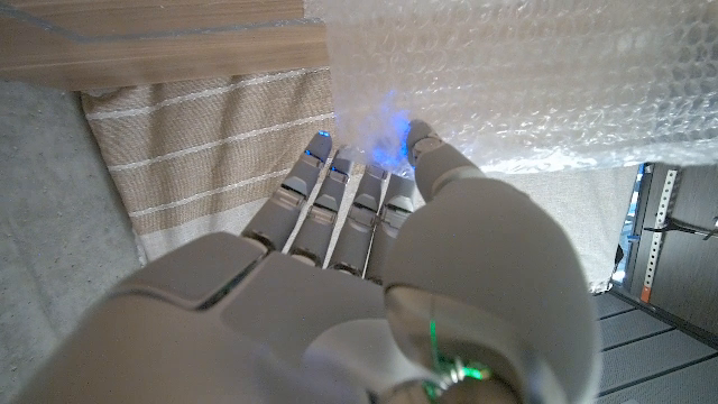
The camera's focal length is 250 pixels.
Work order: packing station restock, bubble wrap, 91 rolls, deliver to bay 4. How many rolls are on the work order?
The work order lists 91 rolls.
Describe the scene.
A grey robotic hand with blue lights at its fingertips reaches toward clear bubble wrap. Beige fabric with pale stripes lies beside it, next to a wooden surface and a grey floor. Dark panels and a strip with holes are visible on the right.
Compare the depth of the spot at pixel x=276, y=166 and the spot at pixel x=72, y=21. Which is farther?
The farther one is the spot at pixel x=276, y=166.
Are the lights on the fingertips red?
No, they're blue.
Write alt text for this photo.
A grey robotic hand with glowing blue fingertips reaches toward a sheet of clear bubble wrap.
the spot at pixel x=84, y=143 or the spot at pixel x=652, y=357 nearer to camera
The spot at pixel x=84, y=143, it seems.
Where along the depth axis is the bubble wrap @ x=516, y=77, counting from the camera?
About 5.1 inches from the camera.
The spot at pixel x=552, y=81: less than 2.9 inches from camera? (yes/no)
No
